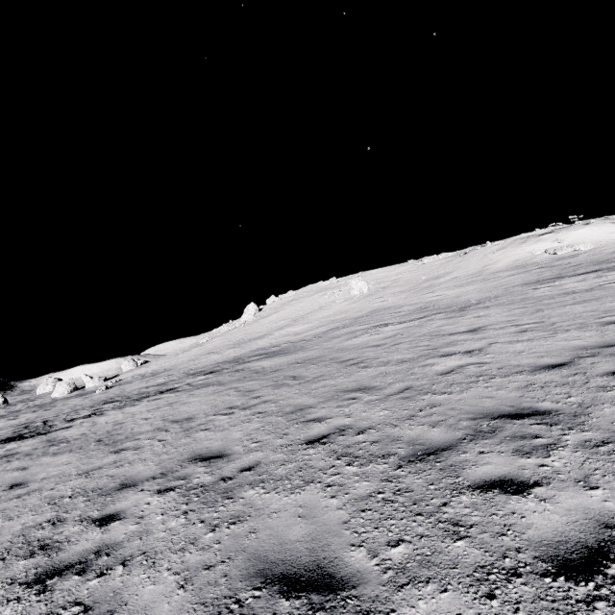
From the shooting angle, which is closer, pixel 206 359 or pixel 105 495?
pixel 105 495

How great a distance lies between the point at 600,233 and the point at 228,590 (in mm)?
39901

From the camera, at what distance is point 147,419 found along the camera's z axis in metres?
11.5

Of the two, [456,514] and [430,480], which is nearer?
[456,514]

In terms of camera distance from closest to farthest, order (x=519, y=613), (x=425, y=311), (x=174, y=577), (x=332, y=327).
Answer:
(x=519, y=613) < (x=174, y=577) < (x=425, y=311) < (x=332, y=327)

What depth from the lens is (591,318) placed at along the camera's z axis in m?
9.58

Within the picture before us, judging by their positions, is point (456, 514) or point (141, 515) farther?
point (141, 515)

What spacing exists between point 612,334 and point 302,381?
346 inches

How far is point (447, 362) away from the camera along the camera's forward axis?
29.2 feet

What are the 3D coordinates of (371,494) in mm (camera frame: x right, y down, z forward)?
(813, 2378, 3912)

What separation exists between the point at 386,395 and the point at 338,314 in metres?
26.9

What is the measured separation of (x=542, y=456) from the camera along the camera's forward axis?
3805 mm

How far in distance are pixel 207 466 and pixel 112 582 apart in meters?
2.53

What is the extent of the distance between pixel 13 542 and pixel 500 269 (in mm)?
35062

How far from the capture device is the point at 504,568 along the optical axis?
2533 millimetres

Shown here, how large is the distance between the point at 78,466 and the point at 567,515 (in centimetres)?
1012

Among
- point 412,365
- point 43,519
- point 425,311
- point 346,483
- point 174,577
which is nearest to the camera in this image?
point 174,577

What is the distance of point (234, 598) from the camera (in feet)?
9.50

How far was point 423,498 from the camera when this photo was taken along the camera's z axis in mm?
3604

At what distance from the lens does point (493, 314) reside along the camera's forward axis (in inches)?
557

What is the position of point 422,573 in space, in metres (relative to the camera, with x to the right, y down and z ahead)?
(1.00, 2.31, 2.67)

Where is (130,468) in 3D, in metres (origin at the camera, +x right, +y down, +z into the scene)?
(-4.02, 3.65, 6.97)

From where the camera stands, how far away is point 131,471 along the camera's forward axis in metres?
6.78
